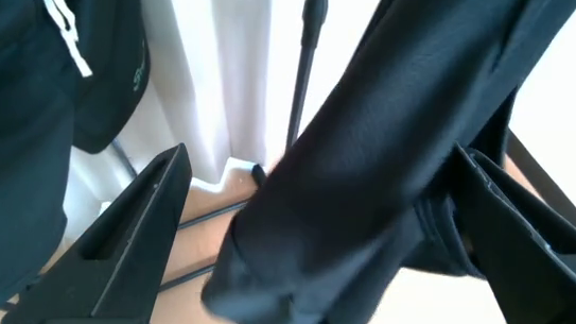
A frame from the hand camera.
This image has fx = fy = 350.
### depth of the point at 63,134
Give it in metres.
0.439

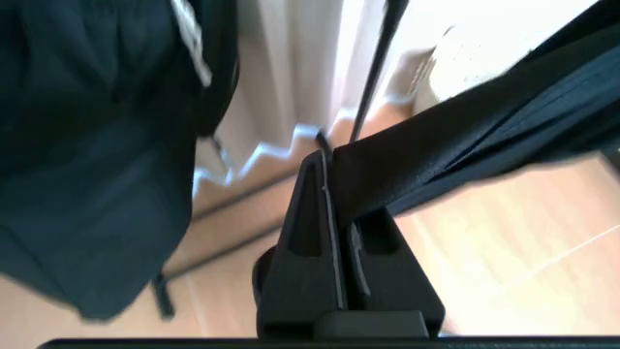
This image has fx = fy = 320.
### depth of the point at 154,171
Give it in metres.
0.399

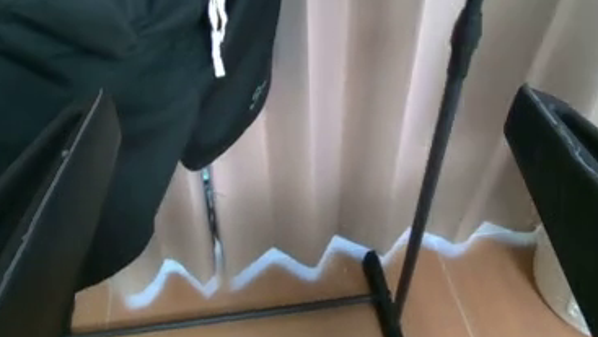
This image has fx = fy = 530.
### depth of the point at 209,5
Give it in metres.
0.564

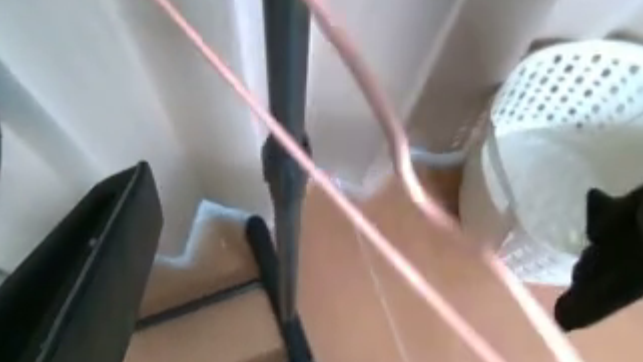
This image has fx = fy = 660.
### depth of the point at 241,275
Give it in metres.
1.229

